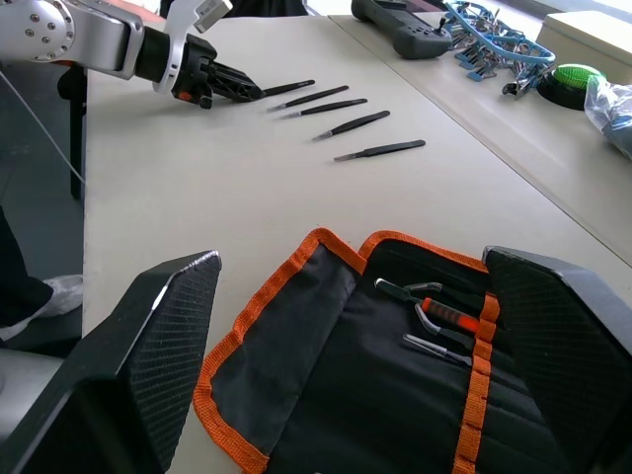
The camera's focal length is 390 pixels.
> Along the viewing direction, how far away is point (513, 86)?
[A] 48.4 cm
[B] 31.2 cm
A
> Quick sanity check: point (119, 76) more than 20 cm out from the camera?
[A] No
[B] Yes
B
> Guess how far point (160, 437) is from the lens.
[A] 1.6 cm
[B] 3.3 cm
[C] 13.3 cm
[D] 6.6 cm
D
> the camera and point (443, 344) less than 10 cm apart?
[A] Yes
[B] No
B
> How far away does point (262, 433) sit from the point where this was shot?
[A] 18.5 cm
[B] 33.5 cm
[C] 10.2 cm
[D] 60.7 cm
A
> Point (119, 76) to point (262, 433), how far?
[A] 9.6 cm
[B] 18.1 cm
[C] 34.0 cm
C
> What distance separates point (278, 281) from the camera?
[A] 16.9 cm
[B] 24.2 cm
B
